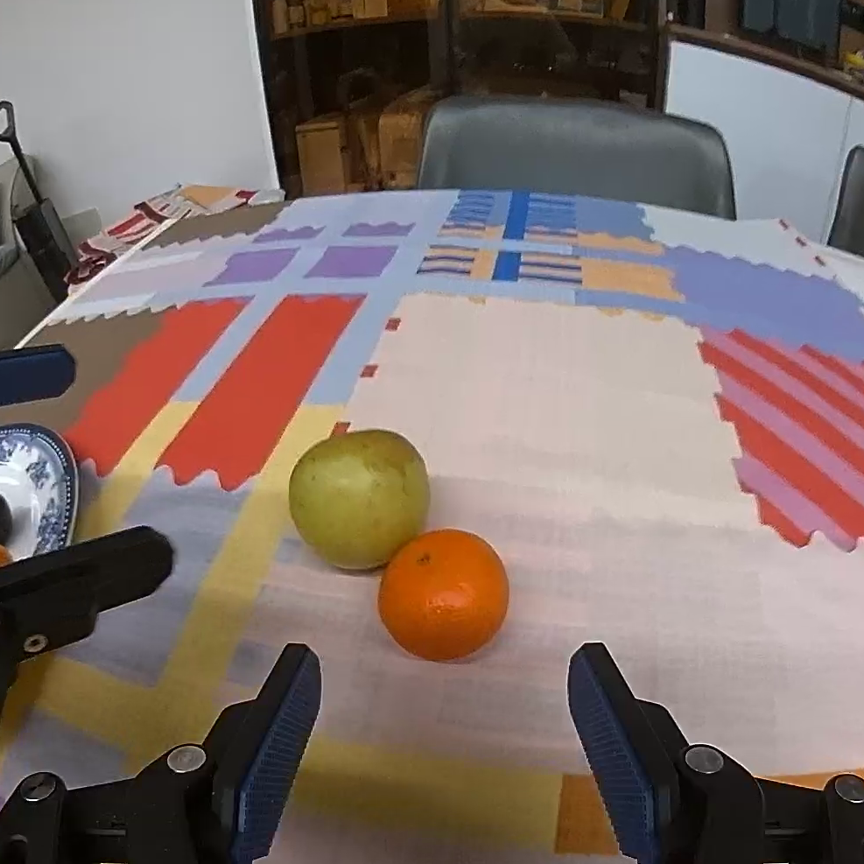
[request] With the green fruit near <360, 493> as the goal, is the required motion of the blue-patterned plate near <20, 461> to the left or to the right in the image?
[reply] right
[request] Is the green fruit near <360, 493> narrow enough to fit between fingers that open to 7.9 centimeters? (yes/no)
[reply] yes
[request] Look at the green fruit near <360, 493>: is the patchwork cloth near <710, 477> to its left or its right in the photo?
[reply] right
